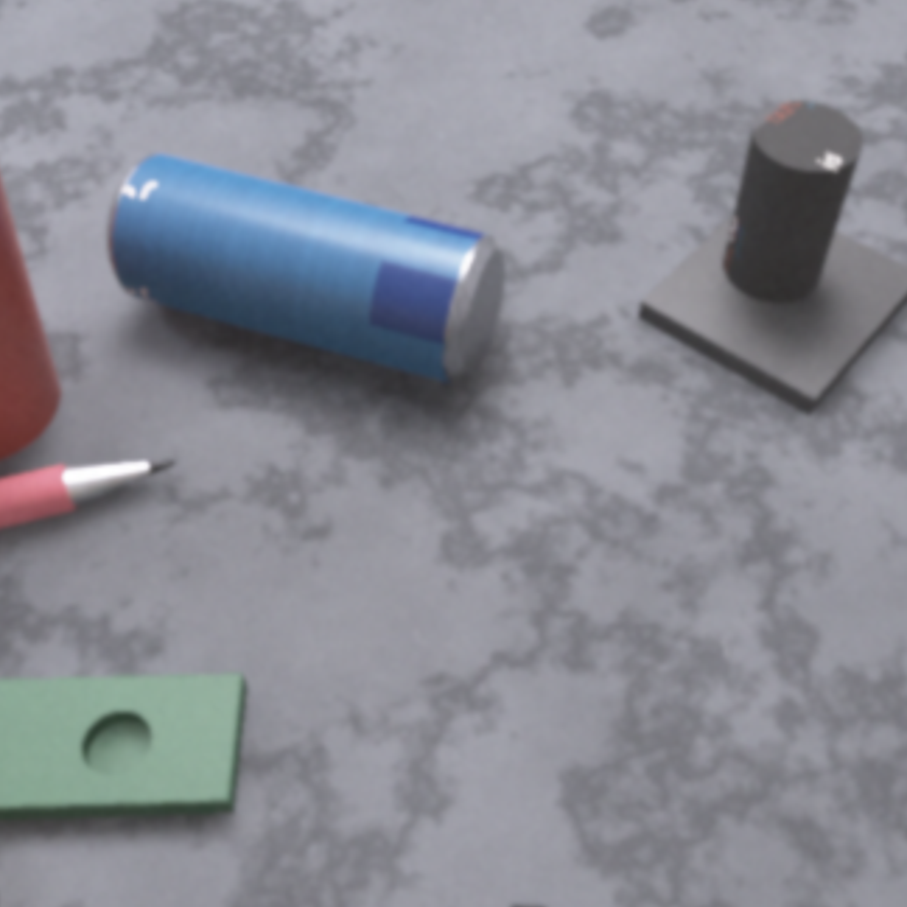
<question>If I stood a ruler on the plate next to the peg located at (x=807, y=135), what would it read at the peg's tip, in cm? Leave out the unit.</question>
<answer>6.1</answer>
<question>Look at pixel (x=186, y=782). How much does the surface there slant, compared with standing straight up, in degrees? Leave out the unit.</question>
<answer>90</answer>
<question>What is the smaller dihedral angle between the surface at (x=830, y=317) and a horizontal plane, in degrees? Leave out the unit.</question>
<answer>0</answer>
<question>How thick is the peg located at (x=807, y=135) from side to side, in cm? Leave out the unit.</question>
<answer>3.8</answer>
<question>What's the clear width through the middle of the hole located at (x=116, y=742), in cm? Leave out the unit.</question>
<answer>2.0</answer>
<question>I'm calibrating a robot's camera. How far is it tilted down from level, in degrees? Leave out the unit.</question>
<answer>52</answer>
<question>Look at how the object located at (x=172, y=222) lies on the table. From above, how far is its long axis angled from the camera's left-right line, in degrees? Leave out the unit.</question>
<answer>20</answer>
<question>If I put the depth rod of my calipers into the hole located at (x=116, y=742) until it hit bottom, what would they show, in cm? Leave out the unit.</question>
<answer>0.7</answer>
